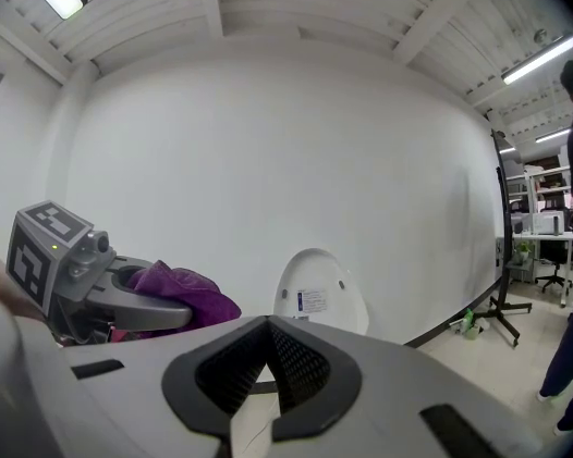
Operator: Compute the depth of the surface at 391,93 in camera coordinates. (Unit: inches) Answer in JSON.
Robot: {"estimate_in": 40.8}
Operator: Locate the raised lid and estimate the distance from the camera (inches). Answer in JSON.
Robot: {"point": [321, 295], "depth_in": 27.5}
Operator: How far does the surface at 319,112 lie from the point of view of this shot (inches)? Answer in JSON.
Robot: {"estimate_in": 34.8}
